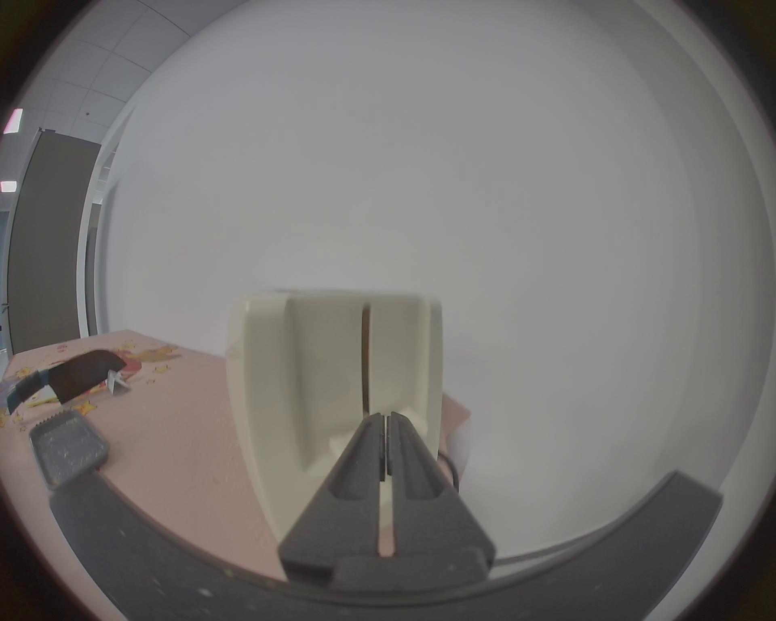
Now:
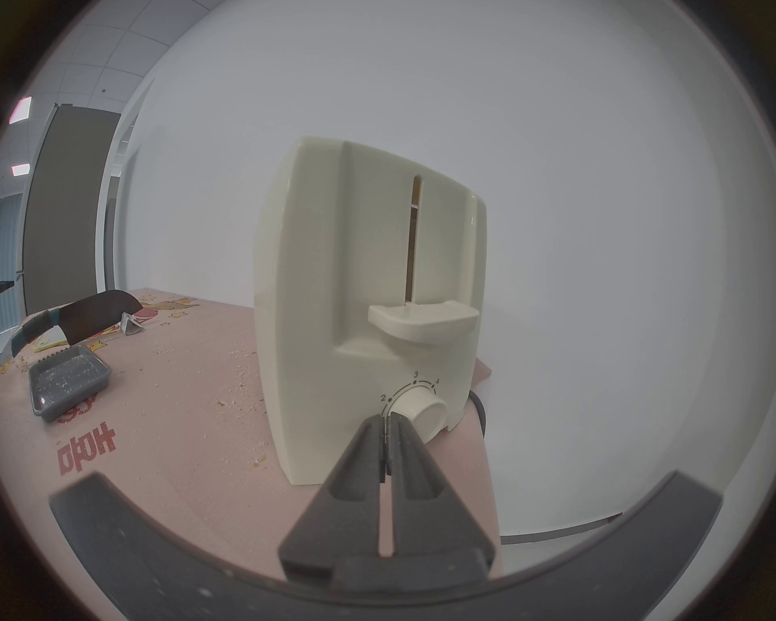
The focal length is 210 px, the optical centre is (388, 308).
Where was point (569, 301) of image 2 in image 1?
[541, 339]
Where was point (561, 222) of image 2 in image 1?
[530, 264]
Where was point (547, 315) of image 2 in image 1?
[520, 355]
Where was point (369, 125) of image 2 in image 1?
[336, 176]
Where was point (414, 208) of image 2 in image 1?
[364, 333]
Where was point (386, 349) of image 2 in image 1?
hidden
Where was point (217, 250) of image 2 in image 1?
[195, 300]
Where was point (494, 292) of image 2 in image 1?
[467, 339]
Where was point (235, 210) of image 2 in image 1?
[210, 261]
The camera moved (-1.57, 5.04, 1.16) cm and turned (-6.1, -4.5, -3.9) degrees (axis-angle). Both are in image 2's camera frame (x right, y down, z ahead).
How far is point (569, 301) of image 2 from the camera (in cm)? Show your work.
In image 1: (541, 339)
Lens distortion: too large to triangulate
Depth by eye ~ 27.2 cm
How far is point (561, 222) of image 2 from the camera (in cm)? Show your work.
In image 1: (530, 264)
Lens distortion: too large to triangulate
Depth by eye ~ 25.8 cm
